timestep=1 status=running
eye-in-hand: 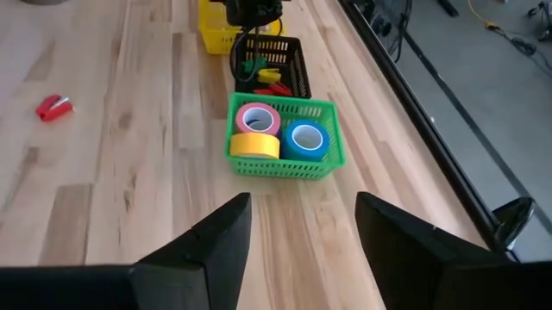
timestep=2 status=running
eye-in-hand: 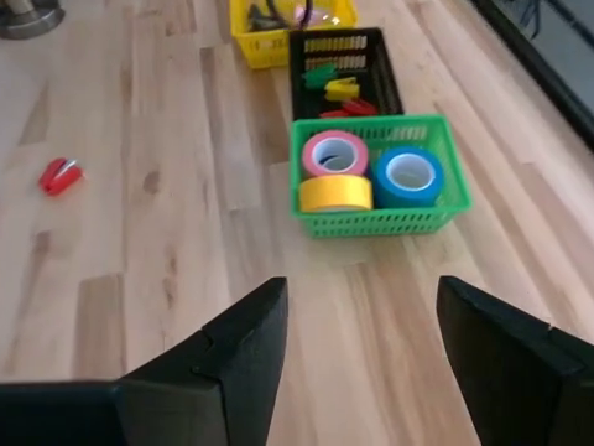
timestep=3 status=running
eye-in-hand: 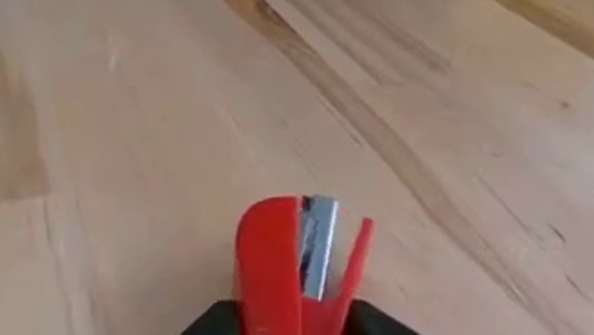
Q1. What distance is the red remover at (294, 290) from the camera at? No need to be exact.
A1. Approximately 0.09 m.

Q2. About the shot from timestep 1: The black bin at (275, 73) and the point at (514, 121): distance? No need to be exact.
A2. Approximately 2.16 m.

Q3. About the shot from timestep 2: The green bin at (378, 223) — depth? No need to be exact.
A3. Approximately 0.35 m.

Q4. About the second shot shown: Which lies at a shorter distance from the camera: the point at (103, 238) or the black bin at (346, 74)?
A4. The point at (103, 238).

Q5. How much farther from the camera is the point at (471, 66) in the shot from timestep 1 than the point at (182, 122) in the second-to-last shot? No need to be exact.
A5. 1.76 m.

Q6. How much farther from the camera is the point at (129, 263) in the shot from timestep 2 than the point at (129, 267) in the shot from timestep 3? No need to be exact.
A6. 0.26 m.

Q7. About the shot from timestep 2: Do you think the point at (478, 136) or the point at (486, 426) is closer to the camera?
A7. The point at (486, 426).

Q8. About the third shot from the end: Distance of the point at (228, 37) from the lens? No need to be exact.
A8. Approximately 0.48 m.

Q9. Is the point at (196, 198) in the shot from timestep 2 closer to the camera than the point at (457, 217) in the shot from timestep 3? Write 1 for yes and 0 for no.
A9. 0

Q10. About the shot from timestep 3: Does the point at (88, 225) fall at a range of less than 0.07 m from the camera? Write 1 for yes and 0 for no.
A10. 0

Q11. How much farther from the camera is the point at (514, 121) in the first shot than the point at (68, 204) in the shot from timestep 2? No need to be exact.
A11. 1.48 m.

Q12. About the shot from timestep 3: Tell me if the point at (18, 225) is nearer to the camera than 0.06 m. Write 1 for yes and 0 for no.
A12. 0

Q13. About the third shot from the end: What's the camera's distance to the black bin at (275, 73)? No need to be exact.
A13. Approximately 0.48 m.

